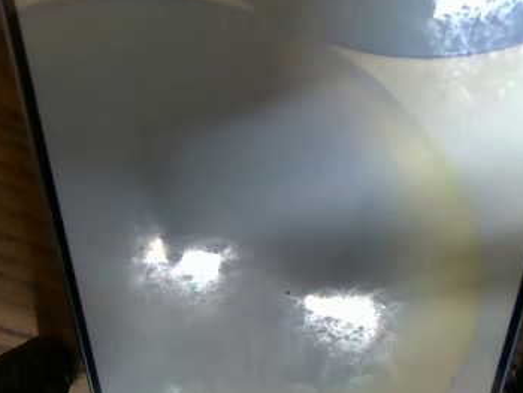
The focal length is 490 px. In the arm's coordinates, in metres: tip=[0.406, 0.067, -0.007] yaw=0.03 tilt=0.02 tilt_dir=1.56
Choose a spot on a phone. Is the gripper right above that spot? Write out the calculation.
Phone: at (307, 84)
Spot straight below the gripper: (298, 363)
Gap right in the image ~ 0.001 m
Gap up in the image ~ 0.057 m
Image right, in the arm's axes = (cos(yaw), sin(yaw)) = (cos(0.03), sin(0.03)) = (1.000, 0.030)
Image up, in the arm's axes = (-sin(yaw), cos(yaw)) = (-0.030, 1.000)
Move = gap right * image right + gap up * image up = 0.001 * (1.000, 0.030) + 0.057 * (-0.030, 1.000) = (-0.001, 0.057) m
Goal = tip + move = (0.406, 0.067) + (-0.001, 0.057) = (0.405, 0.124) m
Distance to move = sqrt((-0.001)**2 + 0.057**2) = 0.057 m
Lined up (within 0.02 m)? 0.057 >= 0.02, so no
